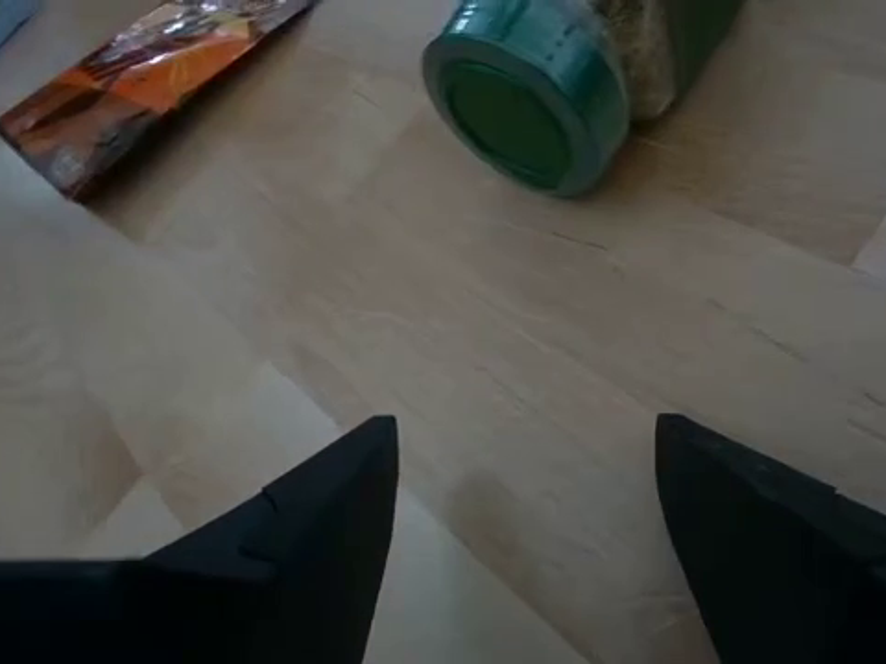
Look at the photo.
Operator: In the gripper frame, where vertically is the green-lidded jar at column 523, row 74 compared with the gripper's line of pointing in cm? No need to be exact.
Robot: Up by 6 cm
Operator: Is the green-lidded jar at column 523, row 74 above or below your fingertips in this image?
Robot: Above
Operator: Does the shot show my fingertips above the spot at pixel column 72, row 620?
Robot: Yes
